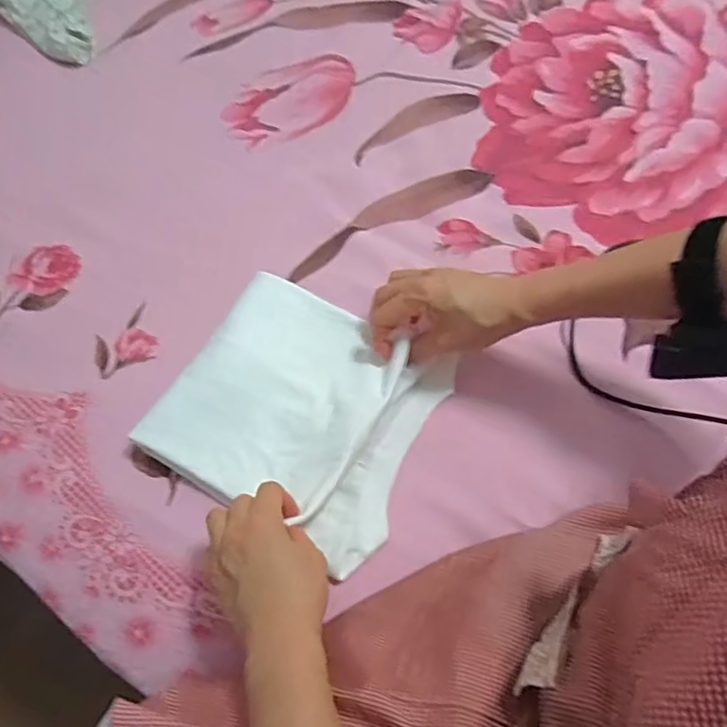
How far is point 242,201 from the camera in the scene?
0.71 meters

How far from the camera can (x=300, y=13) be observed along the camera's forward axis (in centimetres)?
85.7

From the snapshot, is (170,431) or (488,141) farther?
(488,141)

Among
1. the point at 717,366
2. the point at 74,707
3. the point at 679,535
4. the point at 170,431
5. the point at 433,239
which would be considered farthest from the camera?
the point at 74,707

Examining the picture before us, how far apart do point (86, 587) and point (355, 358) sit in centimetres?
32.2

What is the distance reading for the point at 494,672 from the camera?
37.8 centimetres

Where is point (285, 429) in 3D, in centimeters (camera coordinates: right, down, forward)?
(-7.2, 6.1, 55.4)

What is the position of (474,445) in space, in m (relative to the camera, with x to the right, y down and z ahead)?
(0.102, 0.076, 0.564)

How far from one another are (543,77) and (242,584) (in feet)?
2.24

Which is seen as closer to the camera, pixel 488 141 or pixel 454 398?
pixel 454 398

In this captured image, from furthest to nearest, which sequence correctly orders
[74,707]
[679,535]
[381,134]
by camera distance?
[74,707], [381,134], [679,535]

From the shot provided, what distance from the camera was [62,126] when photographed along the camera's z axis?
764 millimetres

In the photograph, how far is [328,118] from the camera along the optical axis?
77.3cm

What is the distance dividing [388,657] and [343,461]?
164 millimetres

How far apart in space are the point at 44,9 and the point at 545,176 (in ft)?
2.23

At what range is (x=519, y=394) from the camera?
1.914 feet

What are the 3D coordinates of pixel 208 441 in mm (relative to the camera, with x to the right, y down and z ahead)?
(-139, 71, 542)

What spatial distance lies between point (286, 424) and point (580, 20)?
63.7cm

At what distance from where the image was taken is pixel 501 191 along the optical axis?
2.302 feet

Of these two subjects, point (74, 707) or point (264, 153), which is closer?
point (264, 153)

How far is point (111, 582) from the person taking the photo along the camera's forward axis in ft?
1.70

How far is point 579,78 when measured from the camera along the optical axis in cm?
77.0

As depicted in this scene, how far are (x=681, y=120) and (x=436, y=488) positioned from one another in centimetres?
50.5
